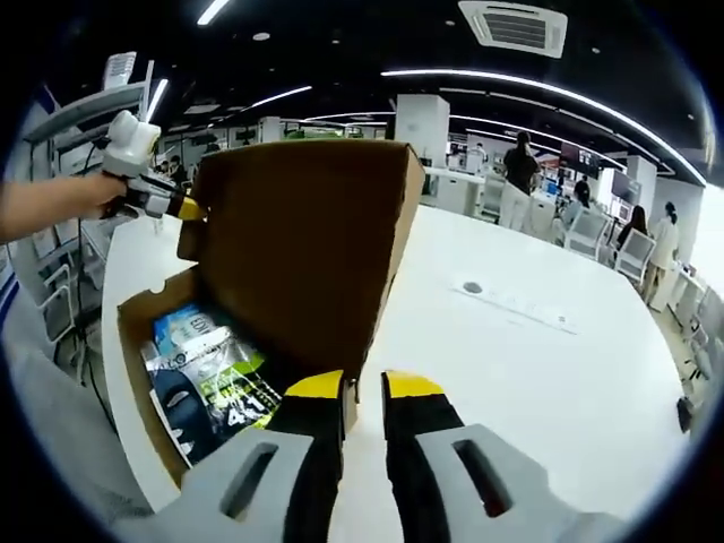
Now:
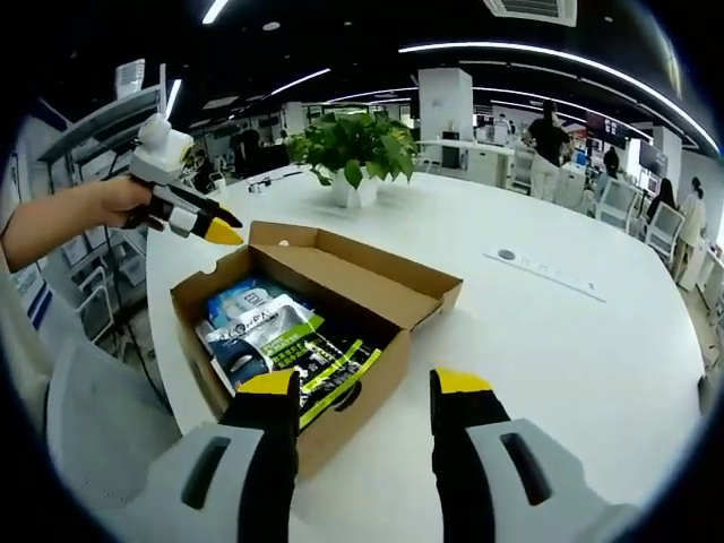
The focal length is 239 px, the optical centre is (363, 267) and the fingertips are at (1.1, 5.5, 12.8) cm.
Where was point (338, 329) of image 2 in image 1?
[280, 371]
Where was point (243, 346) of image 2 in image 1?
[182, 380]
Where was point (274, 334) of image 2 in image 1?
[213, 369]
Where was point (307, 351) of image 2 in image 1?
[245, 394]
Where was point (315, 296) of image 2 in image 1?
[257, 331]
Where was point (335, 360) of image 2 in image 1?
[274, 406]
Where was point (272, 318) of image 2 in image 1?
[213, 350]
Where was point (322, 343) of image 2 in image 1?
[262, 385]
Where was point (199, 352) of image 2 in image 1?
[140, 379]
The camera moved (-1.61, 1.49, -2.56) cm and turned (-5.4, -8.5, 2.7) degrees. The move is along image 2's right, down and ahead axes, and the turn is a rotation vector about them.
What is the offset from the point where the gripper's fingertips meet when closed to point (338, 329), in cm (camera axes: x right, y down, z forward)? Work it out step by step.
Match in image 1: (280, 371)
Lens distortion: too large to triangulate
Depth ≈ 23.4 cm
Right of the camera ≈ -2.5 cm
Down from the camera ≈ 6.3 cm
Offset = (right, down, depth) - fingertips = (-2.5, 6.3, 23.4) - (1.1, 5.5, 12.8) = (-3.6, 0.8, 10.6) cm
Would the fingertips close on that exact spot? no
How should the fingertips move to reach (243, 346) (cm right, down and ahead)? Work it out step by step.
Match in image 1: (182, 380)
Lens distortion: too large to triangulate
Depth ≈ 21.0 cm
Right of the camera ≈ -12.1 cm
Down from the camera ≈ 8.0 cm
Offset = (right, down, depth) - fingertips = (-12.1, 8.0, 21.0) - (1.1, 5.5, 12.8) = (-13.2, 2.5, 8.2) cm
Would the fingertips close on that exact spot? no
